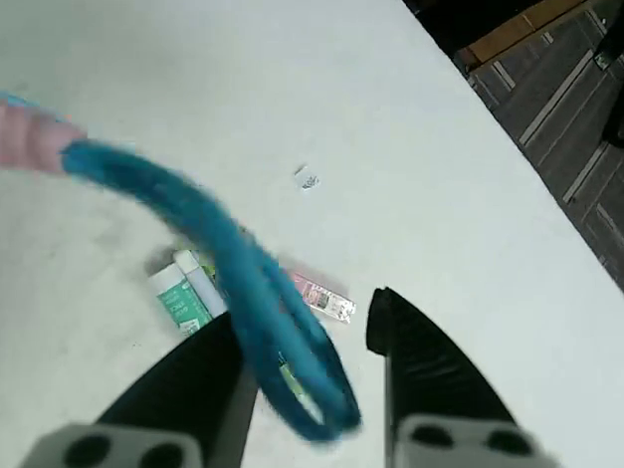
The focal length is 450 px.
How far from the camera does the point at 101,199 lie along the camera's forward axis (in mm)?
267

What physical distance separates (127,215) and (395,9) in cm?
24.5

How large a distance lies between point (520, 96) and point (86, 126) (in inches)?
46.28

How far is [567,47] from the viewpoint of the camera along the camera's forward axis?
4.119 ft

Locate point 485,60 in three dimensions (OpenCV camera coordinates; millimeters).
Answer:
(415, -416, 1071)

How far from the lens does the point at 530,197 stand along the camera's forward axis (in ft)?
1.22

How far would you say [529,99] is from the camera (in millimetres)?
1184

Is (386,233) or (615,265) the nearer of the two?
(386,233)

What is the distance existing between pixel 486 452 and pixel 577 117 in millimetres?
1414

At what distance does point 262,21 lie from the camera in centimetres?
30.4

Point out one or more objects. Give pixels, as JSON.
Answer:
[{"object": "blue strap", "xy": [246, 279]}]

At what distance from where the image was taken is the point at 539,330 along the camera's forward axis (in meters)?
0.36

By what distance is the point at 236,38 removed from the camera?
297 mm

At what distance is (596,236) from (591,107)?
37.1 cm

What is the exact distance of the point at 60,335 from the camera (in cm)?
25.5

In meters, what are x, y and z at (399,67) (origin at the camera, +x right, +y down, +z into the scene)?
(0.066, -0.126, 0.338)

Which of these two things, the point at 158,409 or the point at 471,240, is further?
the point at 471,240

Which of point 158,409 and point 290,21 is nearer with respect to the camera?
point 158,409
